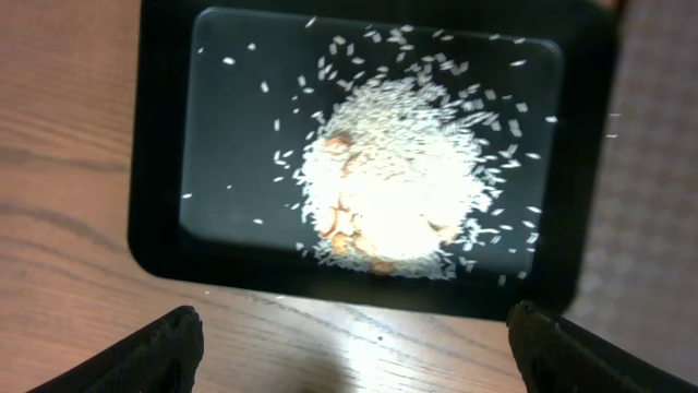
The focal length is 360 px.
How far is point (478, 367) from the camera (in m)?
0.253
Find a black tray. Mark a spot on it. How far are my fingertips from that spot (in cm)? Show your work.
Where the fingertips would meet: pixel (348, 322), depth ≈ 9.5 cm
Black tray: pixel (207, 141), depth ≈ 24.6 cm
Ahead = object depth - fingertip depth = 24.6 - 9.5 = 15.1 cm
Right of the fingertips ≈ -9.9 cm
Down from the fingertips ≈ -7.3 cm
Distance = √(ahead² + right² + down²) = √(15.1² + (-9.9)² + (-7.3)²) = 19.5 cm
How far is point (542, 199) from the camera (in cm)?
23.8
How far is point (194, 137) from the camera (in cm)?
24.7
